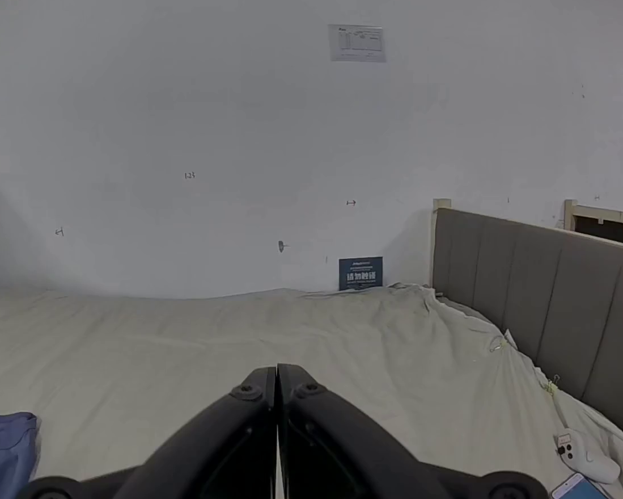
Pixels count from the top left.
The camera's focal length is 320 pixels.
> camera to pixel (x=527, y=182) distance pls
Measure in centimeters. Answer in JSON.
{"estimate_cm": 127.9}
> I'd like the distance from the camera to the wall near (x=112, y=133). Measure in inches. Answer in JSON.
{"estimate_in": 42.1}
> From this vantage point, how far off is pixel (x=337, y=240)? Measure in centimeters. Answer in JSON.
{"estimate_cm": 124.3}
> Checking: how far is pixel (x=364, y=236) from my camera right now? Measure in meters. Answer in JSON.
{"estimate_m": 1.250}
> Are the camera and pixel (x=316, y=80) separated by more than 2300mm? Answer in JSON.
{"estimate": false}
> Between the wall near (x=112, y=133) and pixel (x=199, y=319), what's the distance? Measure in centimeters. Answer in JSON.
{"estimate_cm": 82.6}
